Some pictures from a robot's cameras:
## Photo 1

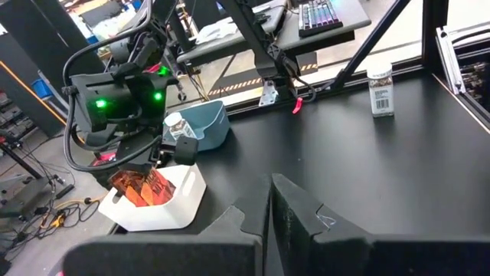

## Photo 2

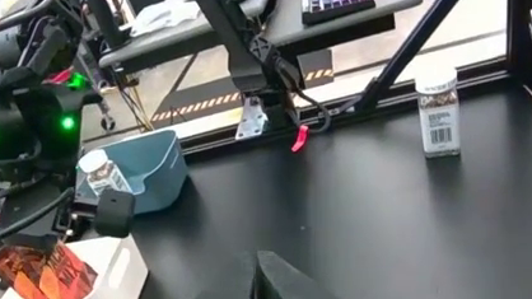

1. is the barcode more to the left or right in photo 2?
right
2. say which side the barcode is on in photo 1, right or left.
right
